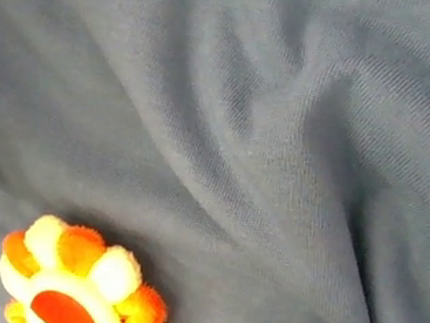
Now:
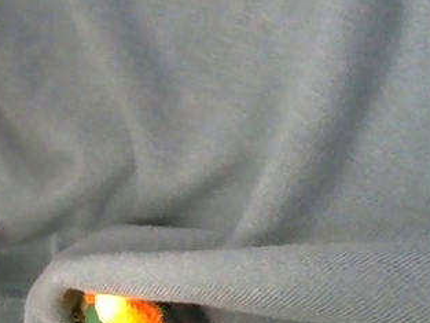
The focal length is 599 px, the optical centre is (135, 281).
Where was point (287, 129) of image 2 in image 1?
[137, 19]
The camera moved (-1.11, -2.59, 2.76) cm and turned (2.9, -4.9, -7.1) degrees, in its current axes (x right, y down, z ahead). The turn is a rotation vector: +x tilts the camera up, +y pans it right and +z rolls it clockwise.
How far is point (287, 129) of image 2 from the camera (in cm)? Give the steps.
Same point in image 1: (137, 19)
Lens distortion: small
Without the rotation = (137, 19) rotated by (-2.9, 4.9, 7.1) degrees = (218, 58)
Disparity in y = 58 - 129 = -71 px
Pixels from centre = 58 - 281 = -223 px
Depth = (focal length × move down - pixels from centre × move ahead) / disparity = (599 × (-2.59) - (-223) × 2.76) / (-71) = (-1551.41 - (-615.48)) / (-71) = -935.93 / (-71) = 13.2 cm
